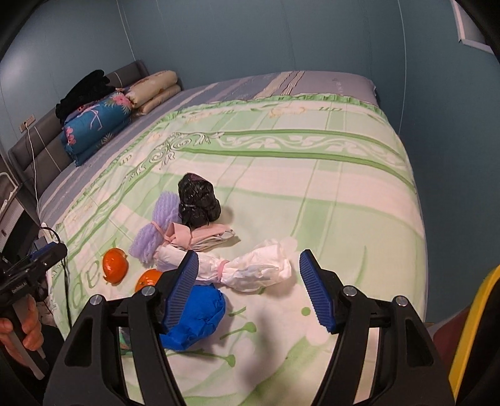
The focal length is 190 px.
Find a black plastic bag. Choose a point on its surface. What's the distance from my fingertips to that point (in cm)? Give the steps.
Where the fingertips would meet: at (251, 256), depth ≈ 12.9 cm
Black plastic bag: at (198, 206), depth ≈ 26.7 cm
Forward = object depth − fingertip depth = 26.7 − 12.9 = 13.8 cm
Right of the fingertips ≈ -7.4 cm
Down from the fingertips ≈ -3.1 cm
Total distance = √(forward² + right² + down²) = √(13.8² + (-7.4)² + (-3.1)²) = 16.0 cm
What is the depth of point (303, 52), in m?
1.057
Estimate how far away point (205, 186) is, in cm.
26.0
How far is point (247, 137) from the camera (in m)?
0.442
